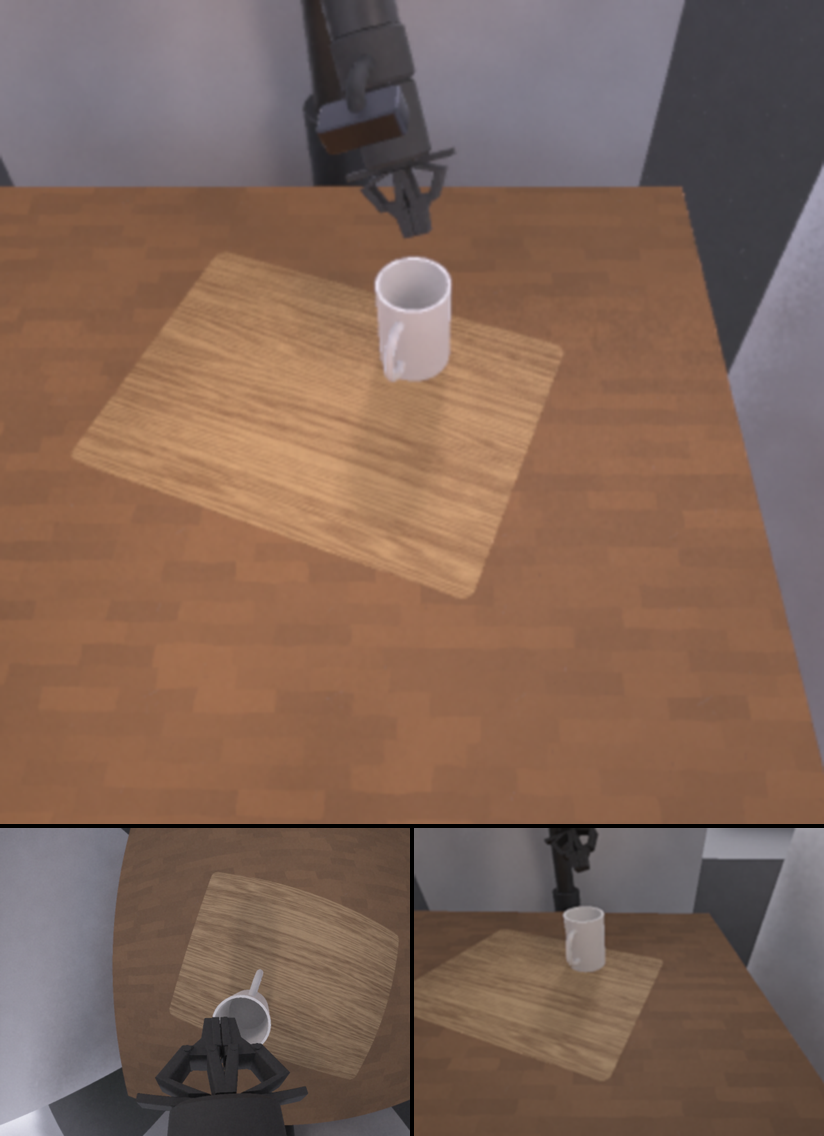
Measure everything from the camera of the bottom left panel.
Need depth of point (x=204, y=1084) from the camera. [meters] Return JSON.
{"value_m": 0.345}
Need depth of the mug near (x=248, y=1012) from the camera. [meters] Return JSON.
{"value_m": 0.311}
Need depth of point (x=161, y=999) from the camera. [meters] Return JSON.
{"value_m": 0.372}
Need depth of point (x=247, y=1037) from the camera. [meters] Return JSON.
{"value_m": 0.263}
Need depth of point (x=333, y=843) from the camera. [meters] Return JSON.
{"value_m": 0.239}
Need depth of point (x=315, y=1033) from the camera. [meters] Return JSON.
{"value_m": 0.274}
